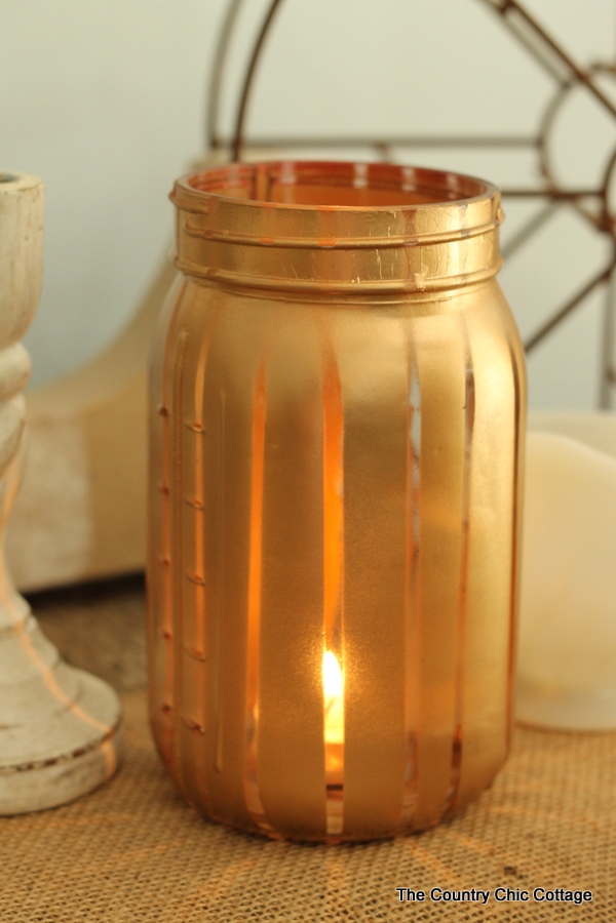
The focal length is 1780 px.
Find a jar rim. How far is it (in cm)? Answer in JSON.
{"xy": [337, 225], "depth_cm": 44.7}
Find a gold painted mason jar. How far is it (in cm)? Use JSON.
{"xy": [333, 500], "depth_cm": 45.6}
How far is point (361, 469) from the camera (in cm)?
45.5
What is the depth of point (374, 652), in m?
0.467
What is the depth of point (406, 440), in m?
0.455
